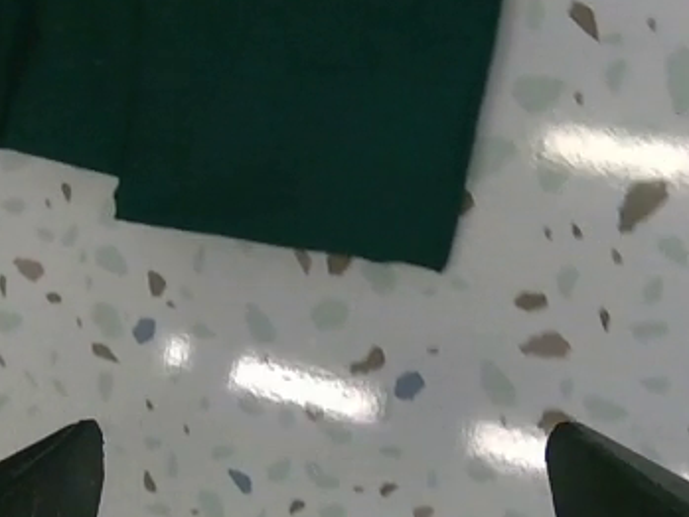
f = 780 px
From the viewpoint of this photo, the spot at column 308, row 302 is 0.376 m away.
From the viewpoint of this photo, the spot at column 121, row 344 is 0.413 m away.
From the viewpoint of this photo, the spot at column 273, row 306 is 0.382 m away.
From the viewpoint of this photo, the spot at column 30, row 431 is 0.438 m away.
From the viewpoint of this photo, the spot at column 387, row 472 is 0.367 m away.
